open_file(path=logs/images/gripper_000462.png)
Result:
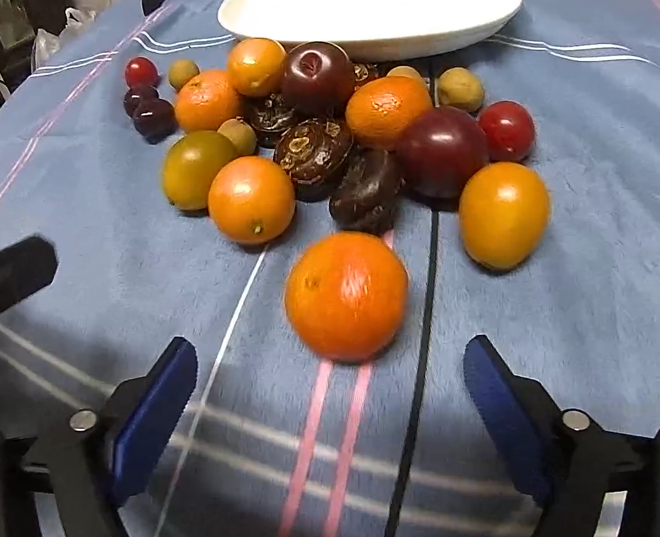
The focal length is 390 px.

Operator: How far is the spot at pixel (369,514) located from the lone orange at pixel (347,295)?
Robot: about 7.0 centimeters
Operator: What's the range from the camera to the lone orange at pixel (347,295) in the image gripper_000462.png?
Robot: about 11.5 centimeters
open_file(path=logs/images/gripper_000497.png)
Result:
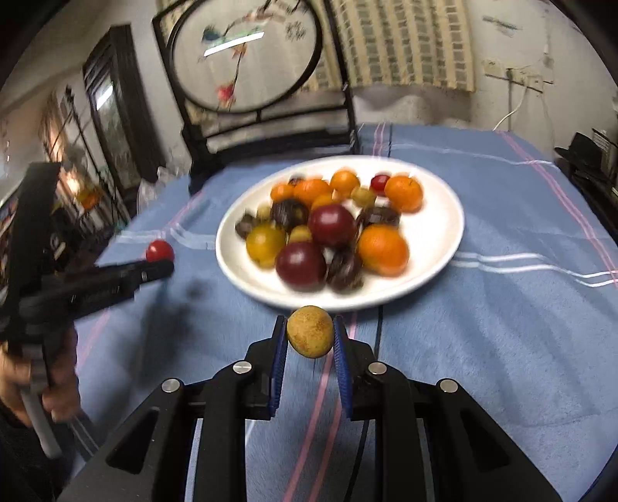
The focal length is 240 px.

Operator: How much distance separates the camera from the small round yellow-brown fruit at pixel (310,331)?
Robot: about 10.7 centimeters
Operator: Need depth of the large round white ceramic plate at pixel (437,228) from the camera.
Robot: about 20.6 centimeters
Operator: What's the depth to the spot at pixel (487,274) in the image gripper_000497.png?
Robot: about 17.1 centimeters
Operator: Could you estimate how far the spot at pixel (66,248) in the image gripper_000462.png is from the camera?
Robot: about 18.9 centimeters
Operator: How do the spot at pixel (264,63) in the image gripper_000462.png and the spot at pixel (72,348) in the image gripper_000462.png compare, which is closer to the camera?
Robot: the spot at pixel (72,348) in the image gripper_000462.png
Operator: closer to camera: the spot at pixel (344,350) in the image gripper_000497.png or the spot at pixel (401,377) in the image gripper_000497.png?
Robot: the spot at pixel (401,377) in the image gripper_000497.png
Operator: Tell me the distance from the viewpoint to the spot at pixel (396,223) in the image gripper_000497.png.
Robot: about 21.4 centimeters
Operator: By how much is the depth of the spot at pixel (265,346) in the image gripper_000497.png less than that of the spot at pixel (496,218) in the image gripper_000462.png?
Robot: 3.4 centimeters
